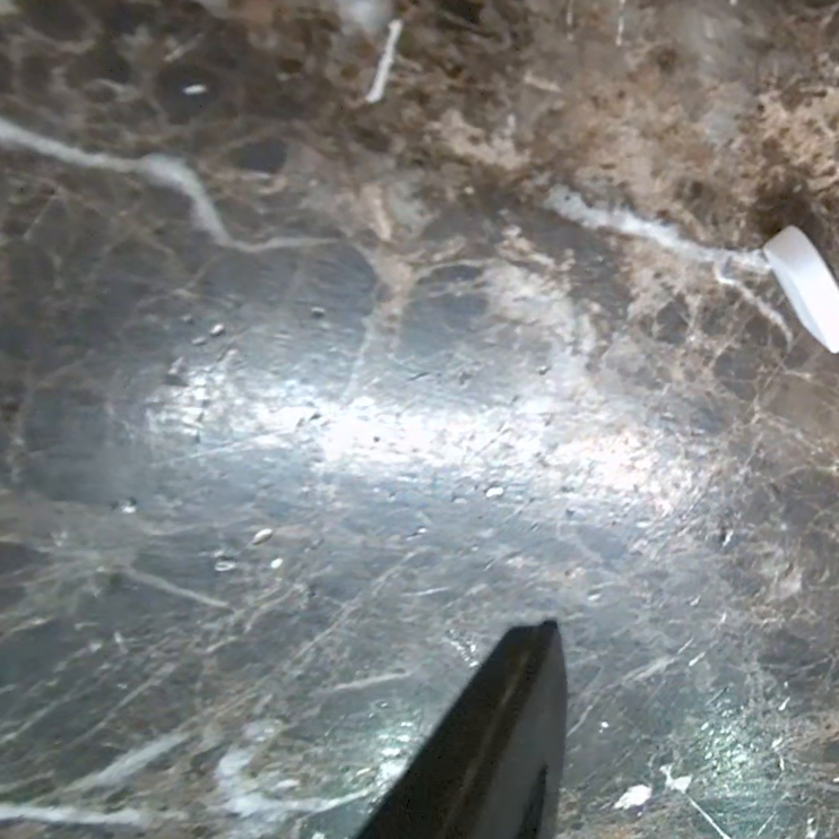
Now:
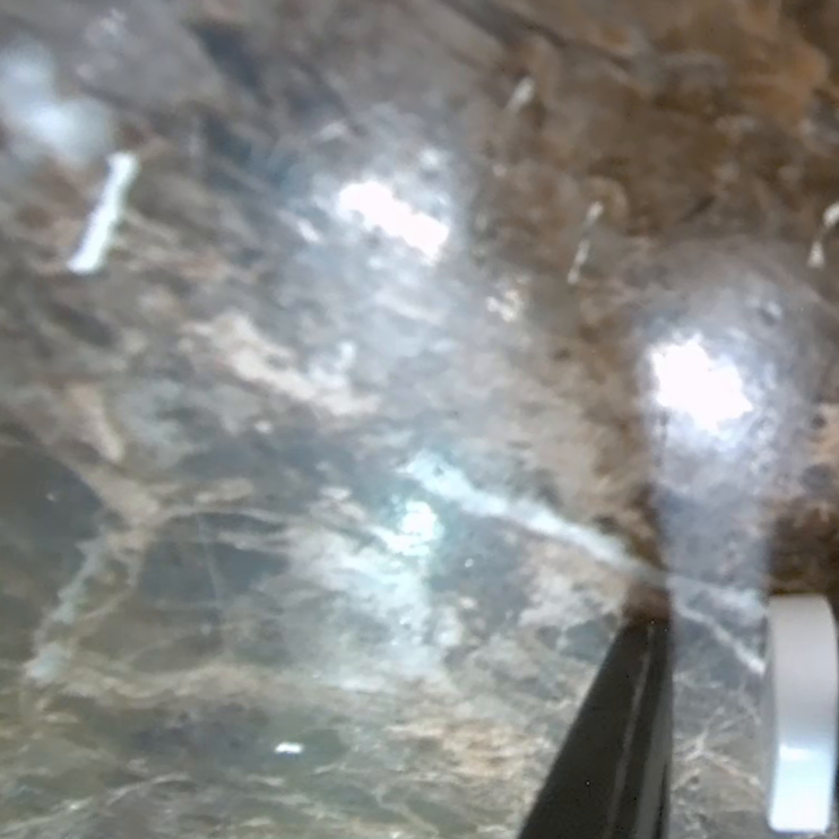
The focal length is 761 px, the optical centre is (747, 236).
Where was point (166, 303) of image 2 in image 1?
[416, 112]
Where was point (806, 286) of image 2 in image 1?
[733, 18]
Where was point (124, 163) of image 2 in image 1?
[396, 25]
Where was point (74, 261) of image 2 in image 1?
[369, 95]
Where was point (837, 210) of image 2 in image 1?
out of view
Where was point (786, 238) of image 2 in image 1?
out of view
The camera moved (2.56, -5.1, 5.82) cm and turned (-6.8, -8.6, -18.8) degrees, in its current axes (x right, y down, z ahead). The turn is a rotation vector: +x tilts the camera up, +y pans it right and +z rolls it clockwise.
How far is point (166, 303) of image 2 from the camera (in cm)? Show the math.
Match in image 1: (416, 112)
Lens distortion: small
Without the rotation = (416, 112) rotated by (6.8, 8.6, 18.8) degrees = (604, -55)
Parallax in x = 604 - 166 = 438 px
Pixels from centre = 604 - 747 = -143 px
Depth = (focal length * move right - pixels from centre * move ahead) / parallax = (761 * 2.56 - (-143) * 5.82) / 438 = (1948.16 - (-832.26)) / 438 = 2780.42 / 438 = 6.3 cm
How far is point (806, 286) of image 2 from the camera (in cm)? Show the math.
Match in image 1: (733, 18)
Lens distortion: small, but non-square pixels can throw off triangulation
Depth by eye ~ 6.8 cm
